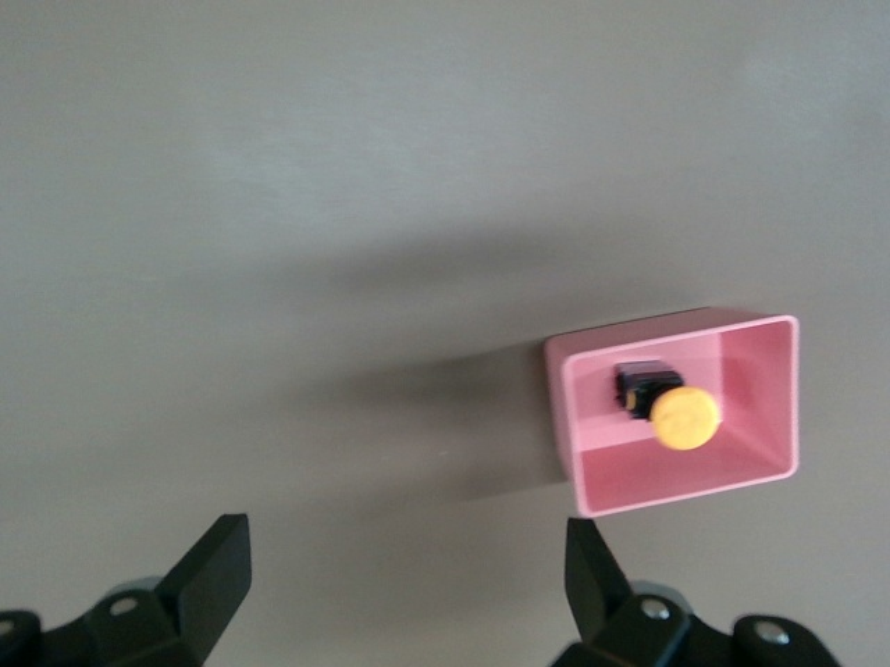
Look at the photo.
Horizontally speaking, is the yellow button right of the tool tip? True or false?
true

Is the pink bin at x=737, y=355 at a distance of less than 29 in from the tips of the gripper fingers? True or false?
true

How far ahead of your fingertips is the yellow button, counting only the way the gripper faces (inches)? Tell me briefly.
5.9 in in the pointing direction.

